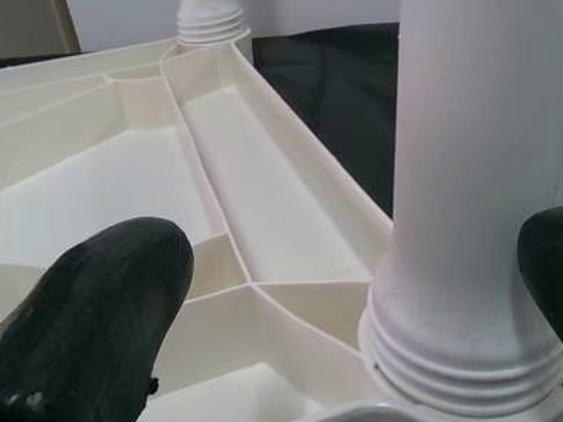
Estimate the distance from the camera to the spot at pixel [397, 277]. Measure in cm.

12.7

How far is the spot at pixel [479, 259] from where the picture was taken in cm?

11.0

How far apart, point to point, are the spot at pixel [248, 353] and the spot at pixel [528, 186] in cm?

10.6

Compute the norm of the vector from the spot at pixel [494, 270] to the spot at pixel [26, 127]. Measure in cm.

28.6

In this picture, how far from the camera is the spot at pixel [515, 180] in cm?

10.3

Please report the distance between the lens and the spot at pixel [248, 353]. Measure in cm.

17.9

